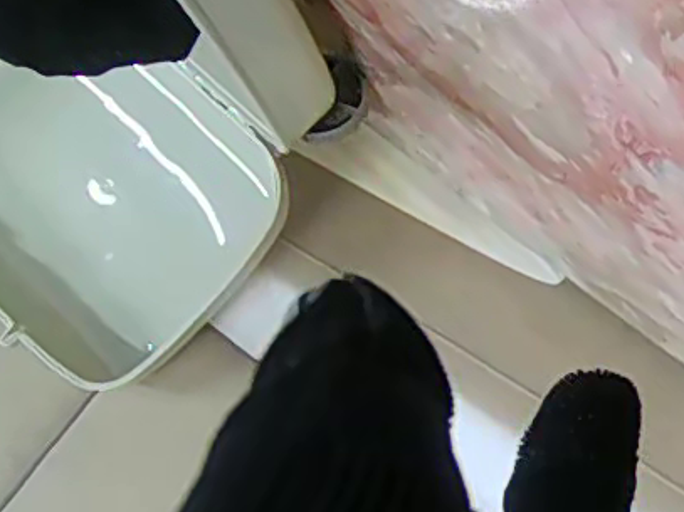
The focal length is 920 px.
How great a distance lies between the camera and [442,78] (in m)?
0.436

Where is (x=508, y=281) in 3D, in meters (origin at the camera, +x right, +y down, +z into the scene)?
(0.109, 0.015, 0.600)

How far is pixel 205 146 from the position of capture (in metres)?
0.673

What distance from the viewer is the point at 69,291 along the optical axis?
0.710 m

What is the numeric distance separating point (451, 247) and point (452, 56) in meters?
0.241

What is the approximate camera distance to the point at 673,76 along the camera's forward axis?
0.873 ft

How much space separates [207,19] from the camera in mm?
476

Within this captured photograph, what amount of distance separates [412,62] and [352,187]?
23.9cm

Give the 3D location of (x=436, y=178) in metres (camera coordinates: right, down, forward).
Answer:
(0.059, -0.047, 0.574)

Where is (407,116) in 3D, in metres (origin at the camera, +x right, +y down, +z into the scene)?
(0.039, -0.076, 0.525)

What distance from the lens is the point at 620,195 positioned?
36.5cm

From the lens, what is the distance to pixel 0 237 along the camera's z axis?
73.9cm

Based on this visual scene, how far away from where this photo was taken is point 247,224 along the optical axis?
2.128 feet

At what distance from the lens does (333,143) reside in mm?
665
